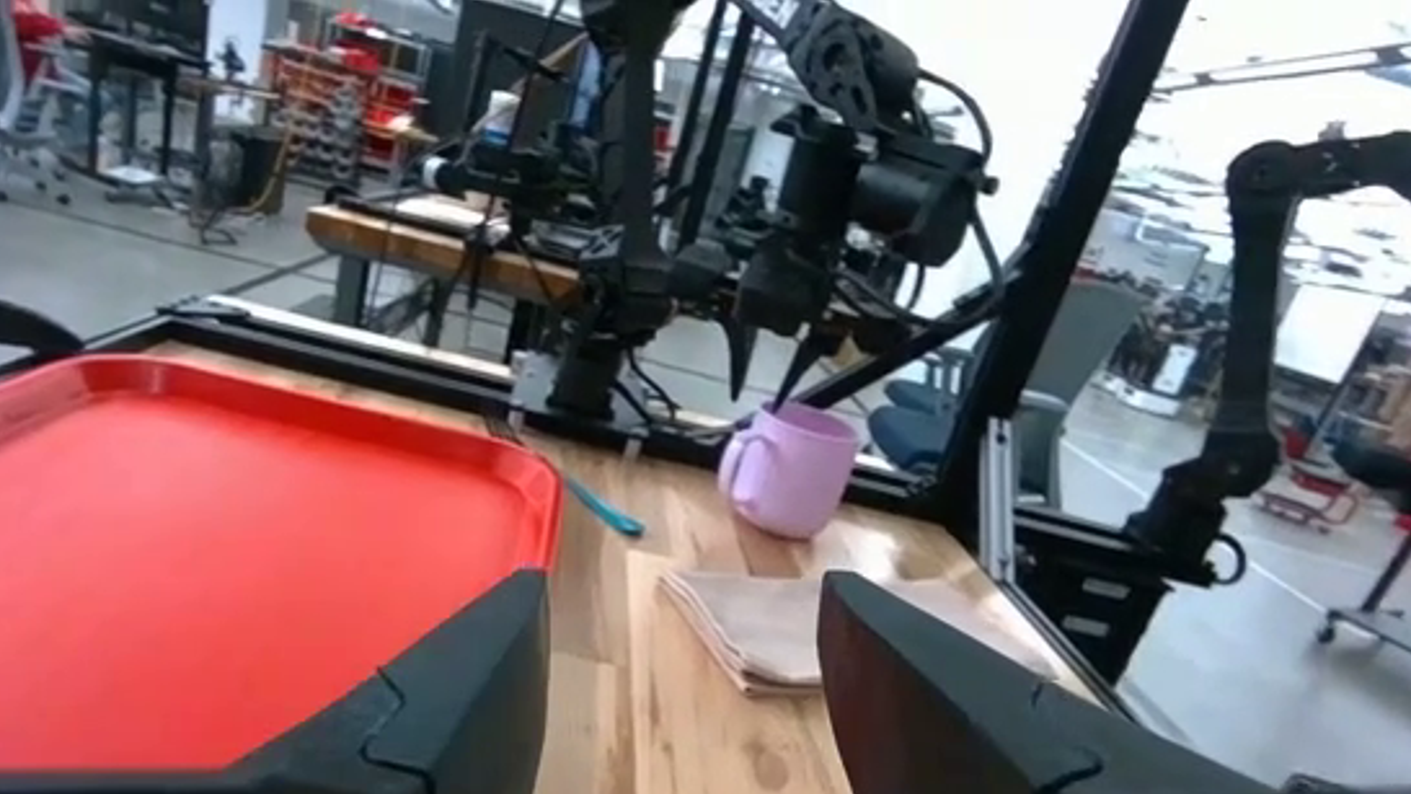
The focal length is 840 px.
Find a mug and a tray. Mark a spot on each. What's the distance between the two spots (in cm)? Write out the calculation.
Mug: at (786, 464), depth ≈ 64.5 cm
Tray: at (96, 567), depth ≈ 39.7 cm
Offset in the image plane ≈ 38.1 cm
Depth offset = 64.5 - 39.7 = 24.8 cm
Straight-line distance = √(offset in the image plane² + depth offset²) = √(38.1² + 24.8²) = 45.5 cm
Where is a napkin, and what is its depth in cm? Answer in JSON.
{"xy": [758, 627], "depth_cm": 50.0}
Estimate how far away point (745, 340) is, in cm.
64.3
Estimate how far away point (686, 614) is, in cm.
50.2
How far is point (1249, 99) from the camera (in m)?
3.942
